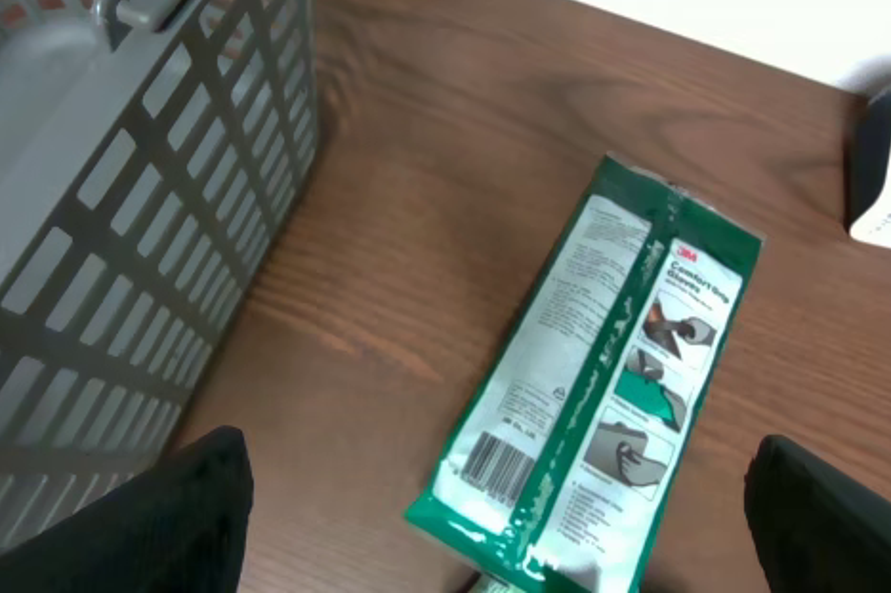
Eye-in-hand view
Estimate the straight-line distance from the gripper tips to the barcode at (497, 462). 11.3 inches
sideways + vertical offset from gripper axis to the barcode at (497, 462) left: 0.2 inches, down: 8.0 inches
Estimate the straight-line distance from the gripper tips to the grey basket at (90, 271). 7.2 inches
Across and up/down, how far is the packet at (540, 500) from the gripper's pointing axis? right: 0.9 inches, down: 8.6 inches
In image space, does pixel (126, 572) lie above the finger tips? no
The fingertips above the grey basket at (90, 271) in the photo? no
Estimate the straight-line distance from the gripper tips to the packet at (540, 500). 11.5 inches
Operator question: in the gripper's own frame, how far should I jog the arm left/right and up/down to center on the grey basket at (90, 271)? left: 5.5 inches, down: 1.1 inches
